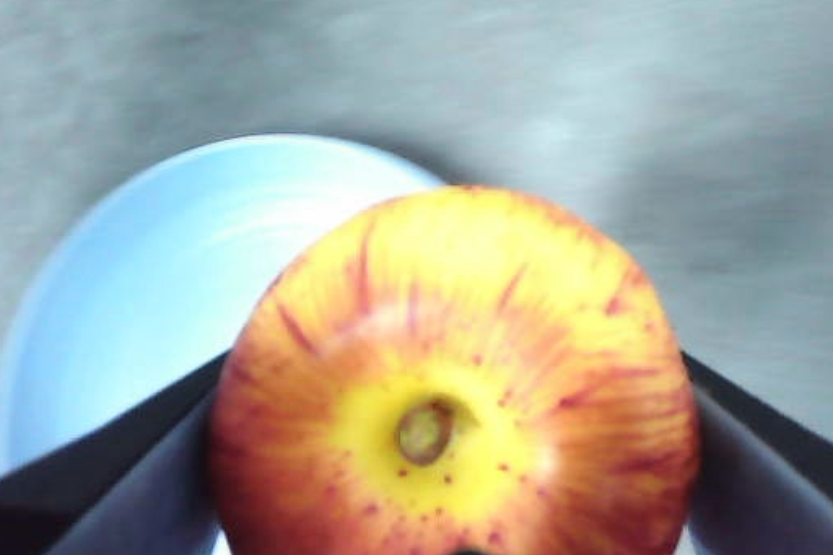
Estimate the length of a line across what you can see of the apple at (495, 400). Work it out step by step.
True size ≈ 6.5 cm
Edge pixels: (215, 400), (692, 400)
Size in pixels = 692 − 215 = 477 px
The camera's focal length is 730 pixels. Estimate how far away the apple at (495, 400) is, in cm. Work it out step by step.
Depth = focal length × true size ÷ size in pixels = 730 × 6.5 ÷ 477 = 9.9 cm
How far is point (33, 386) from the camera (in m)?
0.291
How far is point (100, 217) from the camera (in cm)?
29.1
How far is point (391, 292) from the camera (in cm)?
9.4
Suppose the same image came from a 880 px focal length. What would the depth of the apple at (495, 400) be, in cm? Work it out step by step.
Depth = focal length × true size ÷ size in pixels = 880 × 6.5 ÷ 477 = 12.0 cm
